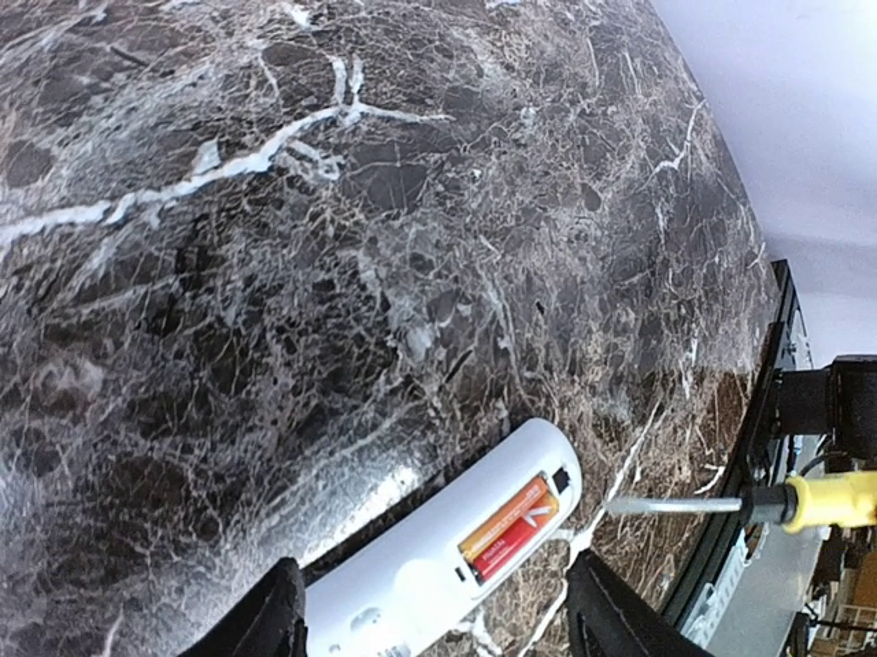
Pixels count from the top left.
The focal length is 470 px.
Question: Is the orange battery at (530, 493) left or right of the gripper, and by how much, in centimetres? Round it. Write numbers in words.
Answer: Right four centimetres.

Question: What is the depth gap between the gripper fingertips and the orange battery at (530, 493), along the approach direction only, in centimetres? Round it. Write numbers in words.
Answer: Six centimetres.

